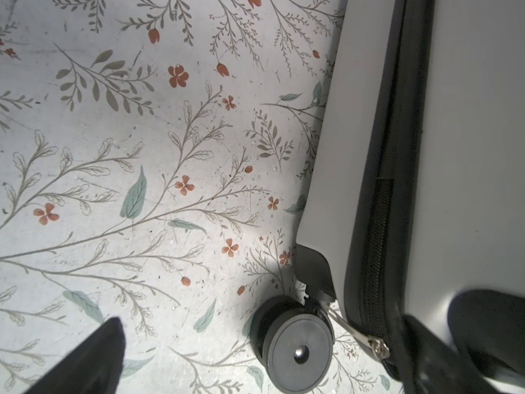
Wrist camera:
in-plane offset from the gripper's centerline to the wheel at (292, 338) - 2.7 centimeters to the right; 11.1 centimeters down.
depth to the wheel at (292, 338) - 21.0 centimeters.
